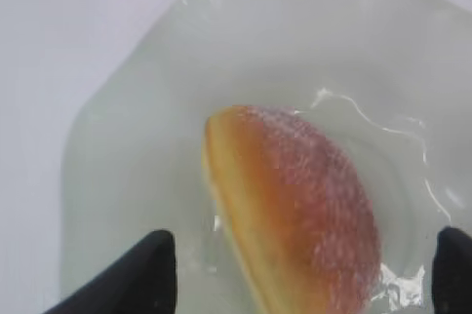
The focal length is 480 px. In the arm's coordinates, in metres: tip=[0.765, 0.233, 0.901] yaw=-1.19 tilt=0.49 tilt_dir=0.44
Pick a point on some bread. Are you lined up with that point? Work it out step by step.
Bread: at (295, 226)
Where the gripper would land: (306, 252)
Gap right in the picture ~ -0.004 m
Gap up in the picture ~ 0.007 m
Picture right, in the arm's axes = (cos(yaw), sin(yaw)) = (cos(-1.19), sin(-1.19)) = (0.372, -0.928)
Picture up, in the arm's axes = (-sin(yaw), cos(yaw)) = (0.928, 0.372)
Move = gap right * picture right + gap up * picture up = -0.004 * (0.372, -0.928) + 0.007 * (0.928, 0.372) = (0.005, 0.006) m
Goal = tip + move = (0.765, 0.233) + (0.005, 0.006) = (0.770, 0.239) m
Distance to move = sqrt(0.005**2 + 0.006**2) = 0.008 m
Lined up (within 0.02 m)? 0.008 < 0.02, so yes
